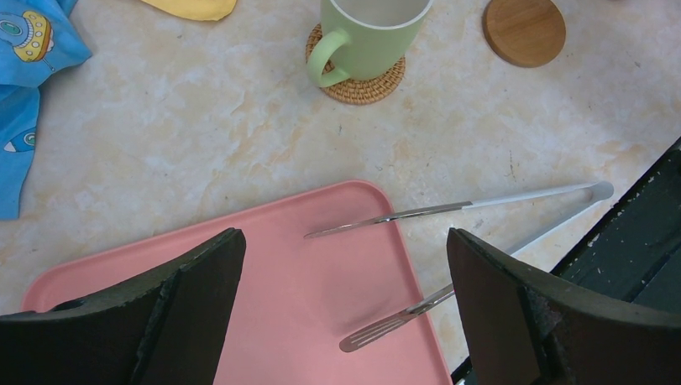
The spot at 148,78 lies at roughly 33.5cm from the camera.
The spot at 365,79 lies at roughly 33.8cm from the camera.
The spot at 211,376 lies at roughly 11.5cm from the camera.
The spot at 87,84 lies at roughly 32.9cm from the camera.
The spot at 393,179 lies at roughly 33.8cm from the camera.
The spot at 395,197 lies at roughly 33.5cm from the camera.
